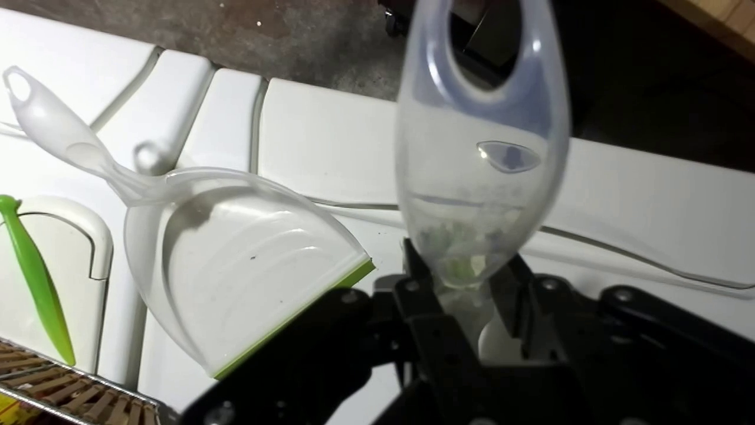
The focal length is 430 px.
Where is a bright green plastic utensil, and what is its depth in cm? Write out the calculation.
Location: (27, 252)
Endpoints: (6, 195), (70, 365)
Size in pixels = √((70 − 6)² + (365 − 195)²) = 182 px
Actual size ≈ 17.6 cm
Depth = focal length × actual size / size in pixels = 430 × 17.6 / 182 = 41.6 cm
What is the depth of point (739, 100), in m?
1.17
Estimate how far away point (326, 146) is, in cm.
45.2
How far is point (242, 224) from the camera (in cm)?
42.5
